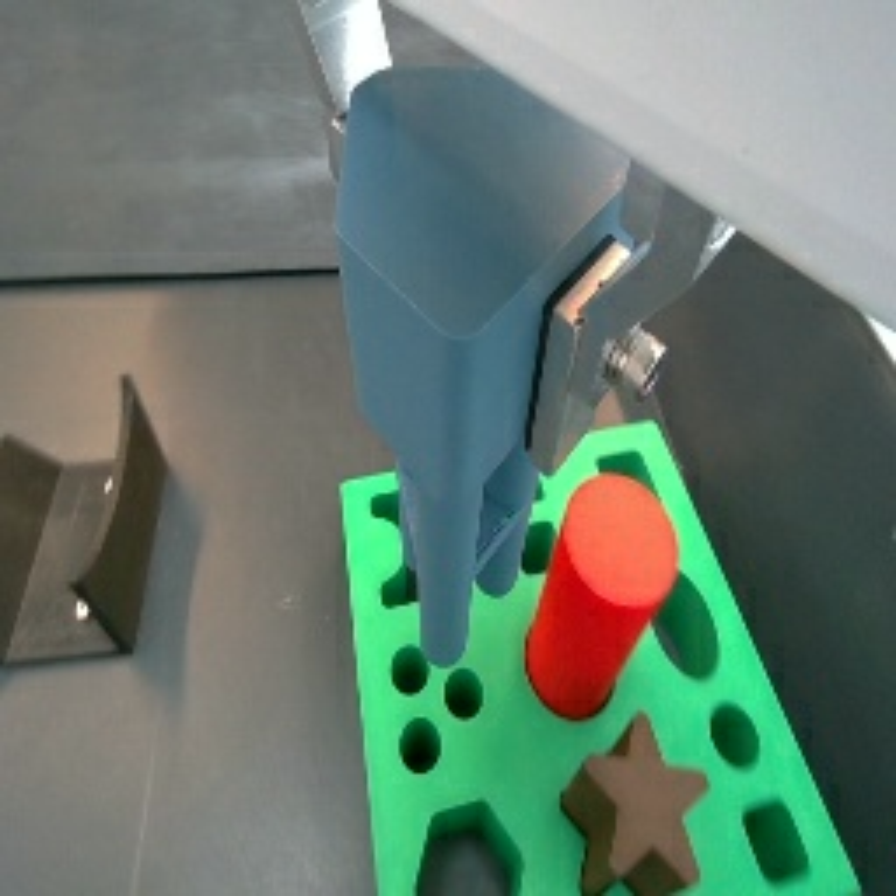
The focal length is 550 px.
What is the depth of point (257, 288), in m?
0.526
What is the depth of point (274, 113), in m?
0.518
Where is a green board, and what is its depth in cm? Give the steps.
Location: (470, 743)
Endpoints: (362, 695), (756, 658)
Size in pixels = √((756 - 362)² + (695 - 658)²) = 396 px
Real size ≈ 22.8 cm
Depth = focal length × real size / size in pixels = 550 × 22.8 / 396 = 31.7 cm
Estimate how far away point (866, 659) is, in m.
0.294
